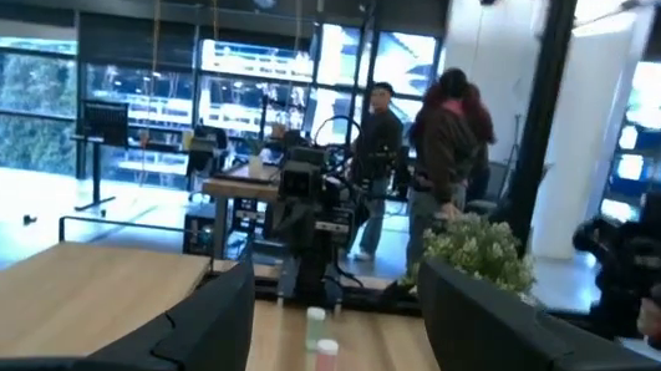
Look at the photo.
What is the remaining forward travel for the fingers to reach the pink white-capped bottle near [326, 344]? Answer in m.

0.335 metres

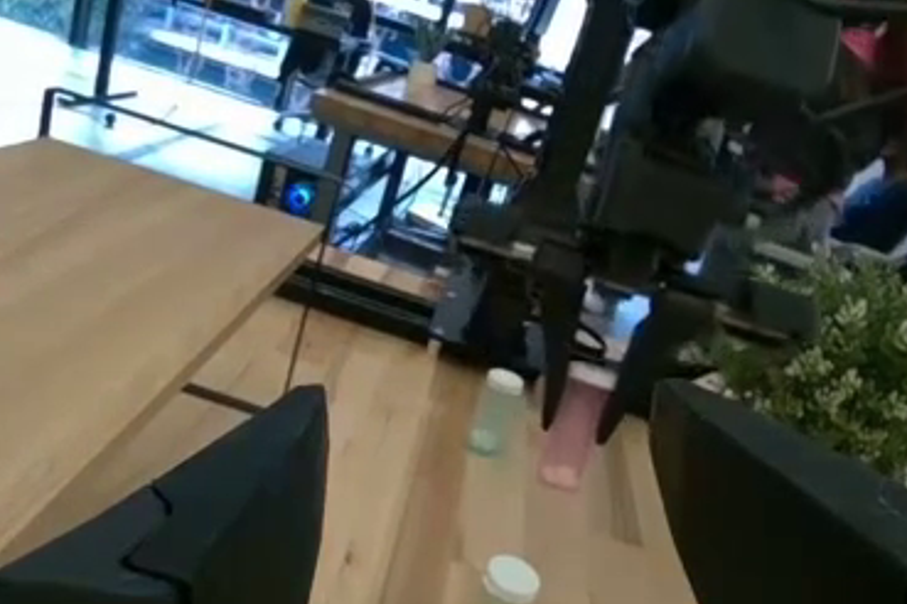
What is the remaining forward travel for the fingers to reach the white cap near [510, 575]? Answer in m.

0.219 metres

